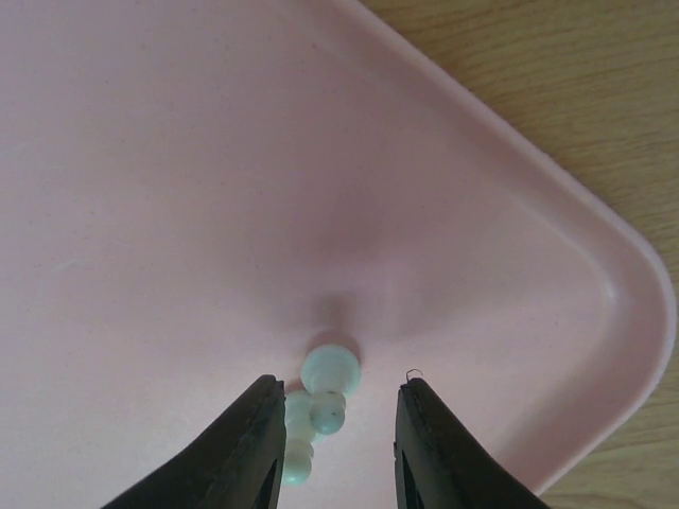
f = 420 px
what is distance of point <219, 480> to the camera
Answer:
5.4 cm
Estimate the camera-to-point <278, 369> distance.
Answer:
11.5 cm
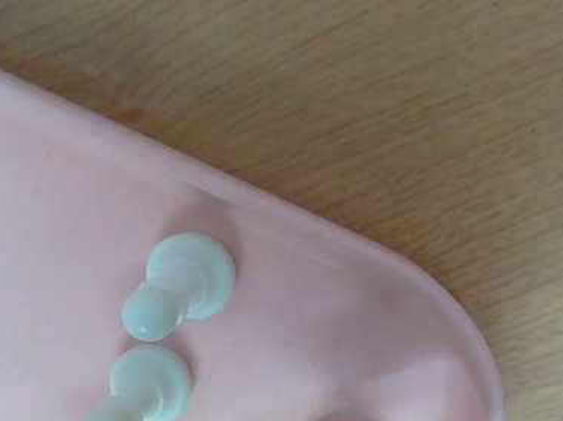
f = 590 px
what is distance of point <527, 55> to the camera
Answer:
9.4 cm
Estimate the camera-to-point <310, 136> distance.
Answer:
10.4 cm
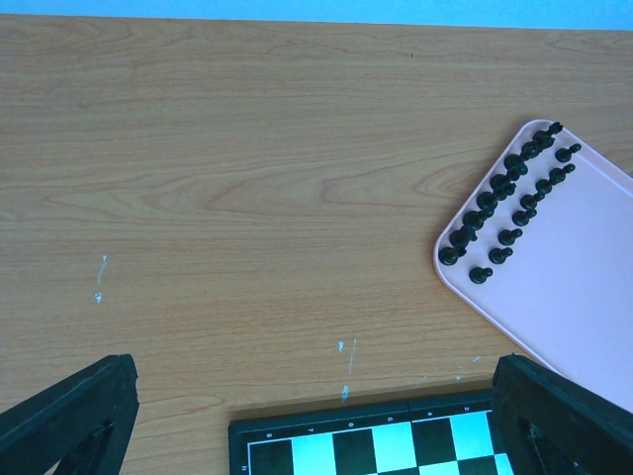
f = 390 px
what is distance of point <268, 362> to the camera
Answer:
31.8 cm
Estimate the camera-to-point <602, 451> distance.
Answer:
6.1 cm
